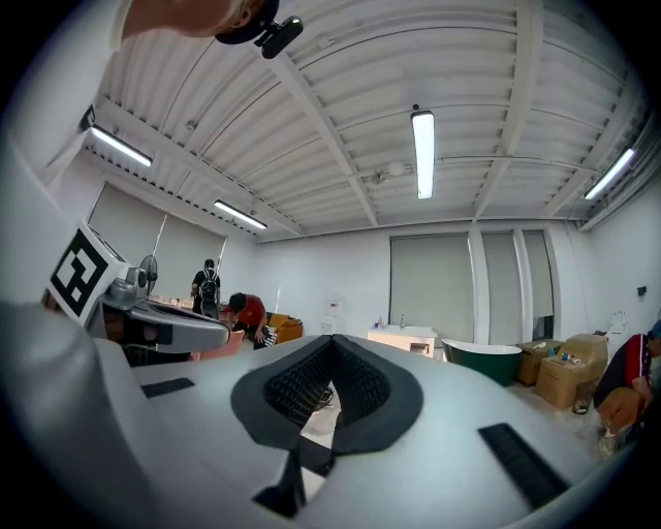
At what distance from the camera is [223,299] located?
3.894m

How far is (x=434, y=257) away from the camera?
8.716ft

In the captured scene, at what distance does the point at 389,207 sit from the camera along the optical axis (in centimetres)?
269.4

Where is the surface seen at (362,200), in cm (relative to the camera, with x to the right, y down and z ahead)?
(45.0, -88.6, 231.1)

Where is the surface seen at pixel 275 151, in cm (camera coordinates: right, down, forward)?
(-73.1, -136.8, 171.3)

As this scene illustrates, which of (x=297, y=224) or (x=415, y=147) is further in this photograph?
(x=297, y=224)

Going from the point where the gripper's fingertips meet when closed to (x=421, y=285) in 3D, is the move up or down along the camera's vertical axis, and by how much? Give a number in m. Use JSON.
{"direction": "down", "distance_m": 0.441}

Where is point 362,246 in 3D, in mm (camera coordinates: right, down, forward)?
(623, -261, 3293)

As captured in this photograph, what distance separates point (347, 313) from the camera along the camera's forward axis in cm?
300.1

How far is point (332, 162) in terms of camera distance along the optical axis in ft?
6.141

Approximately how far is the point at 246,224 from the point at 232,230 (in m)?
0.558

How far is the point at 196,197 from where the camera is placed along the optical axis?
2751mm

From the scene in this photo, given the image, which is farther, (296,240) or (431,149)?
(296,240)

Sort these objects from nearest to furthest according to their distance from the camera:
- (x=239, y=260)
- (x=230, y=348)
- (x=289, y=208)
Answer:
(x=230, y=348), (x=289, y=208), (x=239, y=260)

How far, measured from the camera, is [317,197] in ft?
8.802

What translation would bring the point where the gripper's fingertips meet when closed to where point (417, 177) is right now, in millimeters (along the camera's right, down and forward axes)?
(963, -969, 1420)

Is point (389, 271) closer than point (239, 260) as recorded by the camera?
Yes

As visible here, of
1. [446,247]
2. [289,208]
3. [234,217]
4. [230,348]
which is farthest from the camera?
[234,217]

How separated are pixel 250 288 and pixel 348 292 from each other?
3218 mm

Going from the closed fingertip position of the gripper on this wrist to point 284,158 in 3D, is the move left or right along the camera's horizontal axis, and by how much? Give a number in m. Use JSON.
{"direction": "left", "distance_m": 0.629}

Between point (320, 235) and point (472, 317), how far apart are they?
3614 millimetres

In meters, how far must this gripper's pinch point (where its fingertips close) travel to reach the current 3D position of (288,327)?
3.382

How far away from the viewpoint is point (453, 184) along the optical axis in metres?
1.848

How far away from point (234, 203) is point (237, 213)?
1.910ft

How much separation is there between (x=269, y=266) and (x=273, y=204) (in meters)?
2.057

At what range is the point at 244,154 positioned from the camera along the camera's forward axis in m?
1.730

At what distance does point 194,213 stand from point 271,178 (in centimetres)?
278.2
